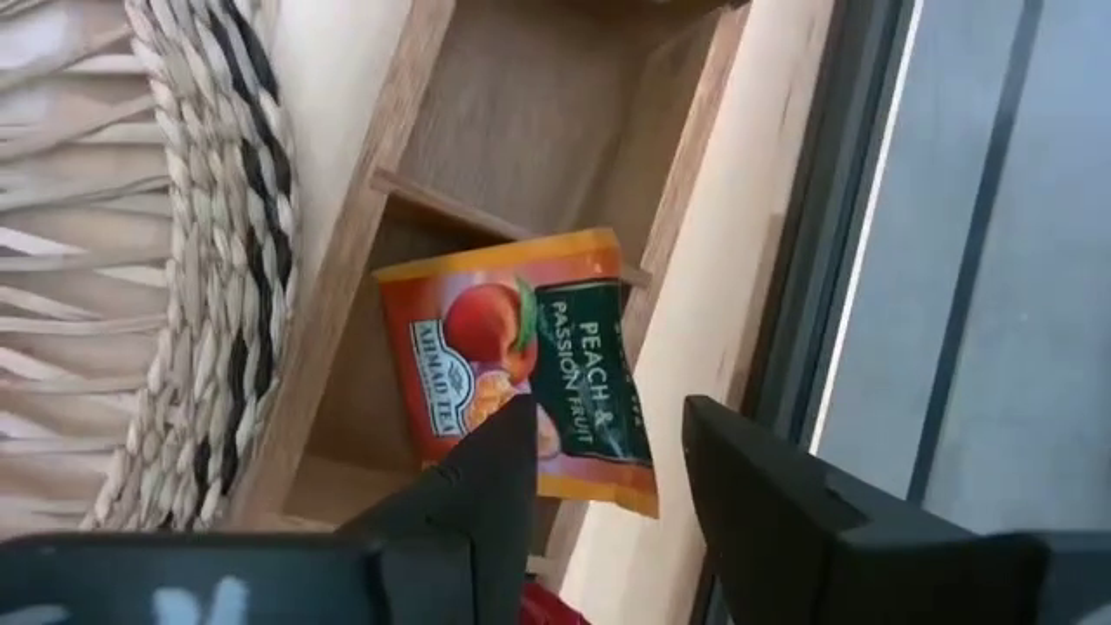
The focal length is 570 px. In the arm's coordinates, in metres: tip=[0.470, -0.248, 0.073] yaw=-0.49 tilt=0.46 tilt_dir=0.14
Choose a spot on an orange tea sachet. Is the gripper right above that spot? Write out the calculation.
Orange tea sachet: pixel (504, 313)
Where the gripper would land: (559, 381)
Offset right in the image ≈ -0.009 m
Offset up in the image ≈ 0.015 m
Image right, in the arm's axes = (cos(yaw), sin(yaw)) = (cos(-0.49), sin(-0.49)) = (0.882, -0.471)
Image up, in the arm's axes = (-sin(yaw), cos(yaw)) = (0.471, 0.882)
Move = offset right × image right + offset up × image up = -0.009 × (0.882, -0.471) + 0.015 × (0.471, 0.882) = (-0.001, 0.017) m
Target = tip + move = (0.470, -0.248) + (-0.001, 0.017) = (0.469, -0.231) m
Distance to move = √((-0.001)² + 0.017²) = 0.017 m
Lined up (within 0.02 m)? 0.017 < 0.02, so yes
